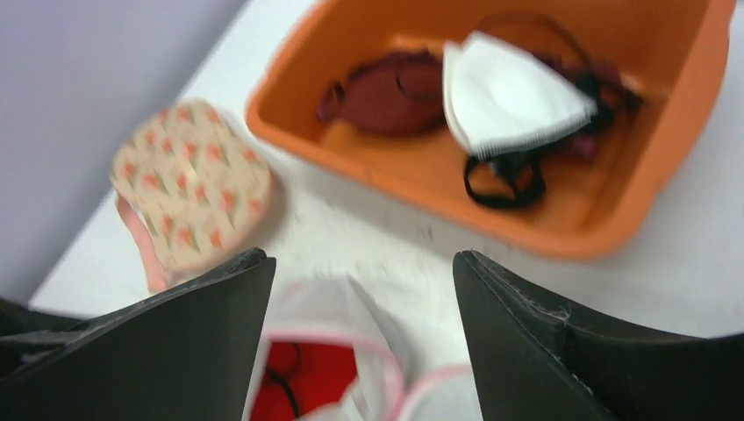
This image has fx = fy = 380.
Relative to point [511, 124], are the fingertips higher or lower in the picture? Lower.
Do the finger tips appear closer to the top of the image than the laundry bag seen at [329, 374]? Yes.
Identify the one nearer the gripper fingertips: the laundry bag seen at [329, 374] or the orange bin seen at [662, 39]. The laundry bag.
